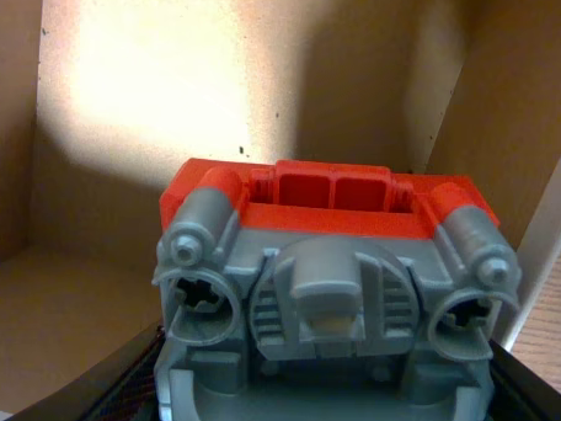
From the camera's point of view, is the surface at column 222, row 400 or the surface at column 103, row 283 farther away?

The surface at column 103, row 283

Depth of the surface at column 292, row 372 from the viewer?

7.2 cm

distance from the surface at column 433, row 60 to the surface at column 222, row 400?

15.6 cm

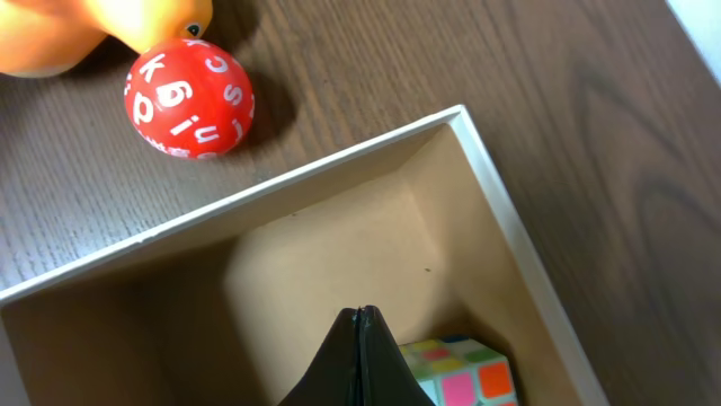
From the camera's point of view, is the surface at column 32, row 369 or the surface at column 507, row 44 farther away?

The surface at column 507, row 44

Depth of the surface at column 56, row 314 from the viewer?

14.3 cm

distance from the surface at column 32, row 369 to the surface at column 219, row 88?

13.6 cm

